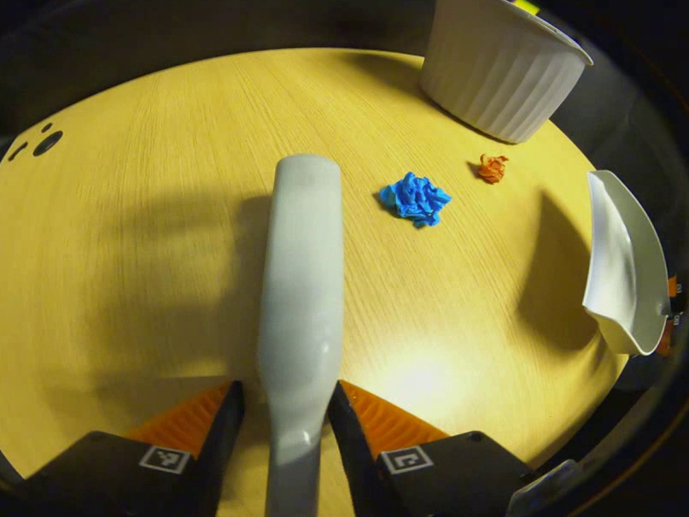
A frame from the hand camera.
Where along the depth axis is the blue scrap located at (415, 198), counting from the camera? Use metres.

Roughly 0.189 meters

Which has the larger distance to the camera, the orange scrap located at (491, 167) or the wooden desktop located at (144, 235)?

The orange scrap

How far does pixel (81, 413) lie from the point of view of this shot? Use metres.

Roughly 0.089 meters

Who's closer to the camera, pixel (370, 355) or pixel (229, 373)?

Pixel (229, 373)

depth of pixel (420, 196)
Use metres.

Roughly 0.187 meters

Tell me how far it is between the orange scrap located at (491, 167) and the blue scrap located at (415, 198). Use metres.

Roughly 0.117 meters

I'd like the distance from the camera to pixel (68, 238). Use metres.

Roughly 0.125 meters

